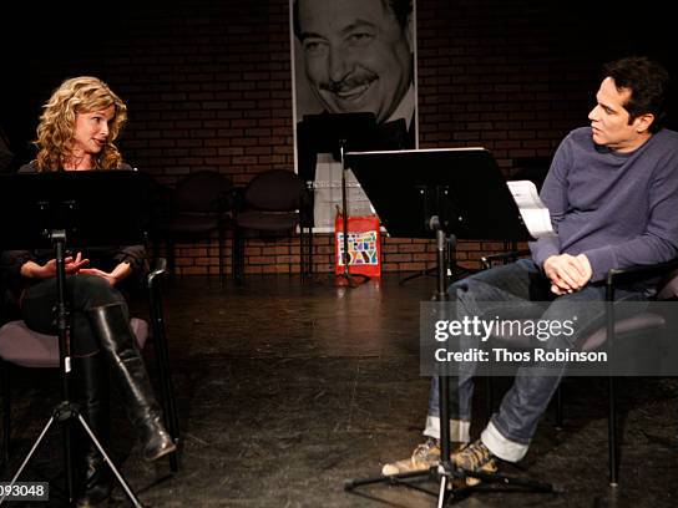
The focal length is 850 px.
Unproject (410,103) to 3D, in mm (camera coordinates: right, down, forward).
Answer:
(607, -1273, 7156)

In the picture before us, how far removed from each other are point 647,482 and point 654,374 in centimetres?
122

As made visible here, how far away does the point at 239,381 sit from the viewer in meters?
3.69

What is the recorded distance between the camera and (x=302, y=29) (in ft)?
23.4

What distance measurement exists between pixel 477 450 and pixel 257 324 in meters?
2.58

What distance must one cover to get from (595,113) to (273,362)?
197 cm

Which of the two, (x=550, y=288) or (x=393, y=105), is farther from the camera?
(x=393, y=105)

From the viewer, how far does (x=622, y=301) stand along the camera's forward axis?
266 cm

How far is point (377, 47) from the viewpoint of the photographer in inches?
279

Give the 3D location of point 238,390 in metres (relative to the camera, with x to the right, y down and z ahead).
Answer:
(-0.42, 0.57, 3.56)

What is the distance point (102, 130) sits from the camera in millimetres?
2832

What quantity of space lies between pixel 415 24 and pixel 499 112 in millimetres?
1029

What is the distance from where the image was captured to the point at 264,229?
22.1ft

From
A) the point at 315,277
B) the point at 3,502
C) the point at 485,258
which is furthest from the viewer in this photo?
the point at 315,277

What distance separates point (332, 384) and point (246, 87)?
4.22 metres

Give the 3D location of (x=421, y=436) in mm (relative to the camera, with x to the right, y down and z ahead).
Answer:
(288, 635, 2937)

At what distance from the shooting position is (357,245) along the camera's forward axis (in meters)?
6.90

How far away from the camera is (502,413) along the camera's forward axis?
96.3 inches

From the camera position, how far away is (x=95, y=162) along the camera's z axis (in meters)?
2.94

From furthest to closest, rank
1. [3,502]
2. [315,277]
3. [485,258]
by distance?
[315,277]
[485,258]
[3,502]

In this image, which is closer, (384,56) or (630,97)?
(630,97)

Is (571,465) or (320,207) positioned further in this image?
(320,207)

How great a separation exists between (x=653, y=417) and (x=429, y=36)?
4758 millimetres
